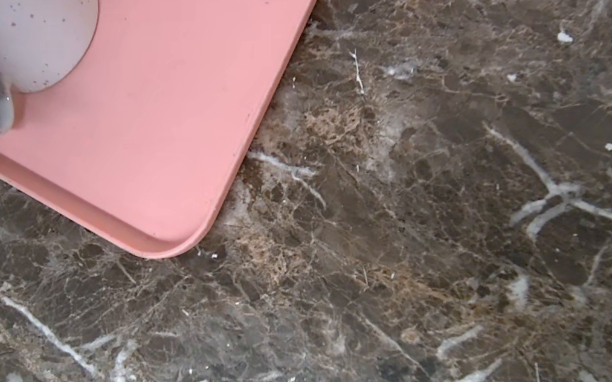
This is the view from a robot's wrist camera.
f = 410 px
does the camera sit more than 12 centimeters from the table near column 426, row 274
yes
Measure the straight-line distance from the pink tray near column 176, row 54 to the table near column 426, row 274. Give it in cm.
19.1 centimeters
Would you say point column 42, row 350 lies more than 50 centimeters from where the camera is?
no
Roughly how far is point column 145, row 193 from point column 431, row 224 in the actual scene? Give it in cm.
16.1 centimeters
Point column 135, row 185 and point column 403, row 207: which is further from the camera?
point column 135, row 185
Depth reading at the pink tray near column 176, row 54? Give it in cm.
25.7 centimeters
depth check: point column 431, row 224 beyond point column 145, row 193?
no
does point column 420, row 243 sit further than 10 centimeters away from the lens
yes
